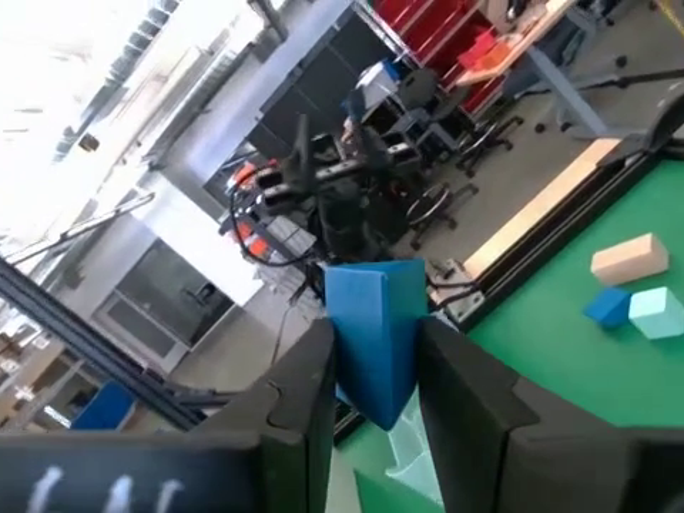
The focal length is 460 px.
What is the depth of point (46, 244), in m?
4.413
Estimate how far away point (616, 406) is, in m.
0.385
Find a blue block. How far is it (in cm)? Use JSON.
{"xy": [609, 308], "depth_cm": 44.1}
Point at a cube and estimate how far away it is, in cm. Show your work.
Pixel: (656, 308)
Edge pixels: (652, 289), (662, 338)
Span in the image = √((662 - 652)² + (338 - 289)²) = 50 px
Actual span ≈ 4.4 cm
Distance from the camera = focal length × actual span / span in the image = 460 × 4.4 / 50 = 40.5 cm
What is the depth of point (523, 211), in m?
0.749
